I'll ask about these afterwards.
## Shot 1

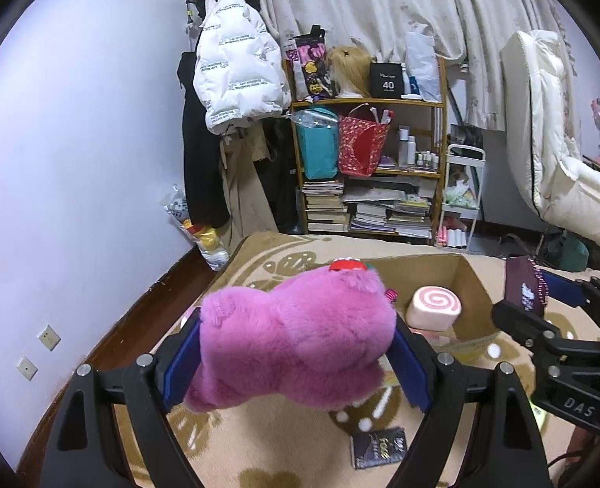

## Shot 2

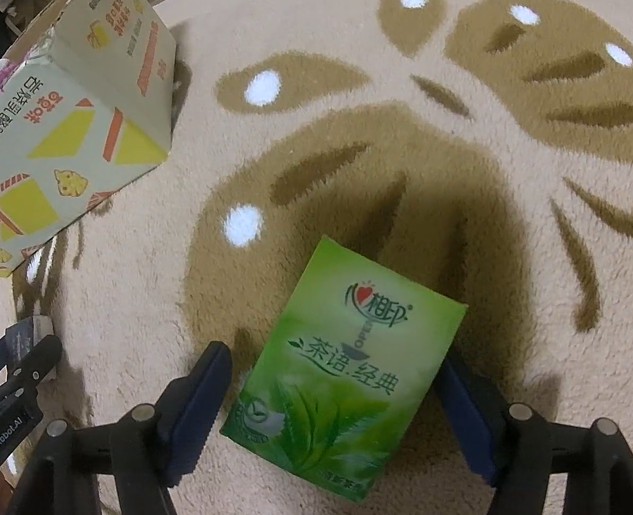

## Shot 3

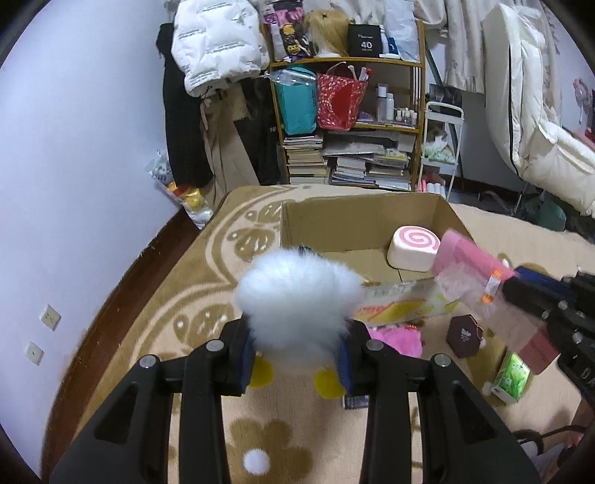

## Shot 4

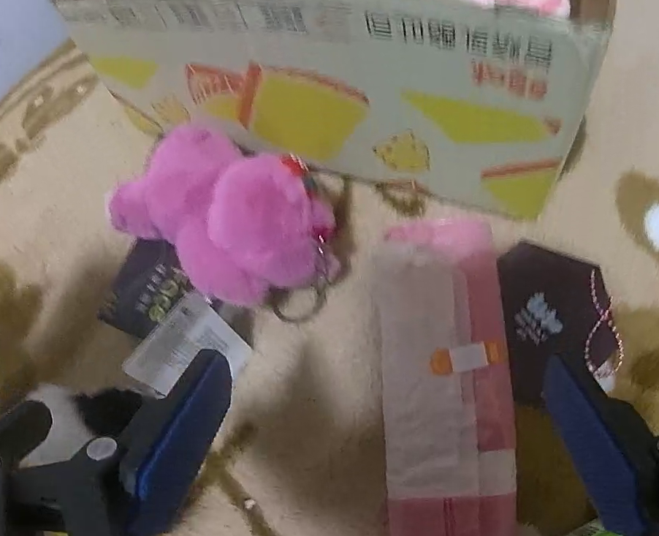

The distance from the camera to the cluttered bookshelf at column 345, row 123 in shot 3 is 87.1 cm.
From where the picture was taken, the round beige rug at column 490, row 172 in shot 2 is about 12.0 cm away.
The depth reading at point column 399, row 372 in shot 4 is 16.4 cm.
